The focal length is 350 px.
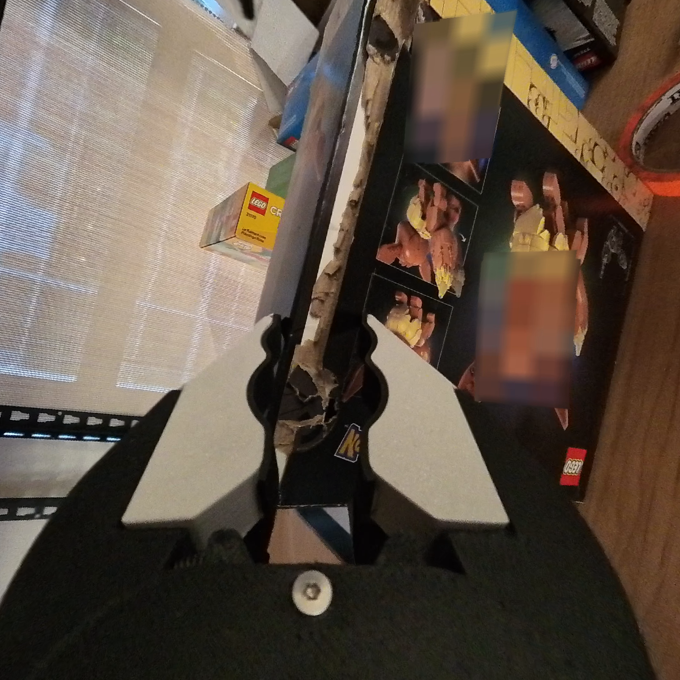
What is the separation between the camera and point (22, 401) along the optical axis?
47.1 centimetres

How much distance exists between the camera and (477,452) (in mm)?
77

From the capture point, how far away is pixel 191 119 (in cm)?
59.1

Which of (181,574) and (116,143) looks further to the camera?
(116,143)

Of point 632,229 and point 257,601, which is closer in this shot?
point 257,601

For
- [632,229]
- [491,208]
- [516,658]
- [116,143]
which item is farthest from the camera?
[116,143]

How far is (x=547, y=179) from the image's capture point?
220mm

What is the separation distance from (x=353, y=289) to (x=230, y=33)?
2.247 feet

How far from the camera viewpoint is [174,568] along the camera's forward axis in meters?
0.055

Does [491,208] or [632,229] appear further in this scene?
[632,229]

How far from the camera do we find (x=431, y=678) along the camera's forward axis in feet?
0.137

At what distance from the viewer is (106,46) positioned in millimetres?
517

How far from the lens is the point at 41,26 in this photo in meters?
0.471

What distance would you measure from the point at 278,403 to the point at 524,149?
19.6 cm

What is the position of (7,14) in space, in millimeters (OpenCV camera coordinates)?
(-441, -427, 450)

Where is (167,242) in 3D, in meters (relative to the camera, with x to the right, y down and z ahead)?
(-0.290, -0.162, 0.570)

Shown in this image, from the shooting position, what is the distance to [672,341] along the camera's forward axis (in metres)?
0.276

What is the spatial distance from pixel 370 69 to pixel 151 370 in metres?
0.558

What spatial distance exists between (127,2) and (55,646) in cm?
78.6

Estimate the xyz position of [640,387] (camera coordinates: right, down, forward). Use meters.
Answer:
(0.233, 0.038, 0.284)

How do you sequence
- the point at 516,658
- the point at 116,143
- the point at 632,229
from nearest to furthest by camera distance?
the point at 516,658
the point at 632,229
the point at 116,143

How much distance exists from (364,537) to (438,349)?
11.5cm

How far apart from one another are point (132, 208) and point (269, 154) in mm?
278
